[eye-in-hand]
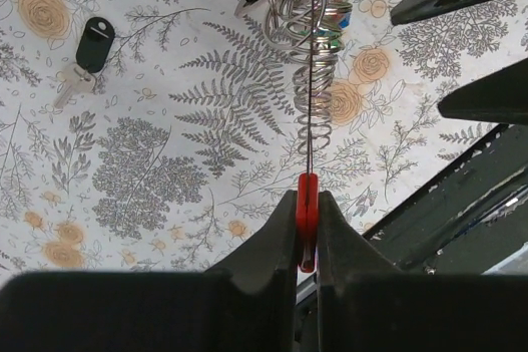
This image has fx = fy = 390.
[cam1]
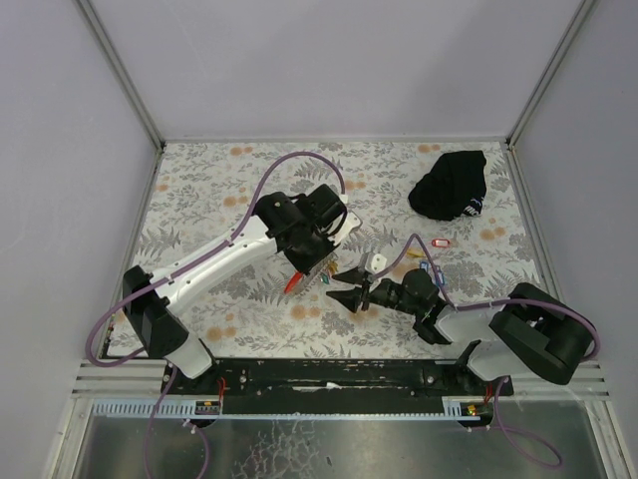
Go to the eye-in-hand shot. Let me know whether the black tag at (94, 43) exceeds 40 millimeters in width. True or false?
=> false
